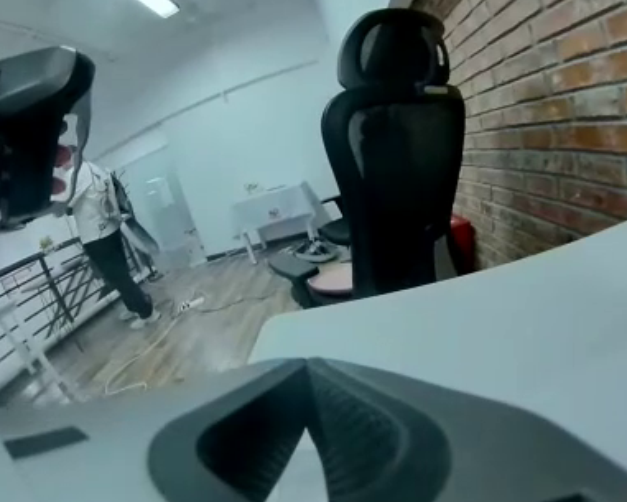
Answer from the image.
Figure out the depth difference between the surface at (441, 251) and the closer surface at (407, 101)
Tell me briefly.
0.18 m more distance.
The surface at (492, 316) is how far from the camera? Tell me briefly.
The camera is 0.17 m from the surface at (492, 316).
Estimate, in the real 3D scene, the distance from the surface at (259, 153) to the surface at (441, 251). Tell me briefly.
Around 2.81 m.
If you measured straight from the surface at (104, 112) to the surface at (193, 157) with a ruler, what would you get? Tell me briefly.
Looks like 1.78 m.
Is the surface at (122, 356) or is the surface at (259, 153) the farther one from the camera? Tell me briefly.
The surface at (259, 153) is deeper.
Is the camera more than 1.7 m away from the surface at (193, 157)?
Yes
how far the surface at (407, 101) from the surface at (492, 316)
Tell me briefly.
They're about 0.44 m apart.
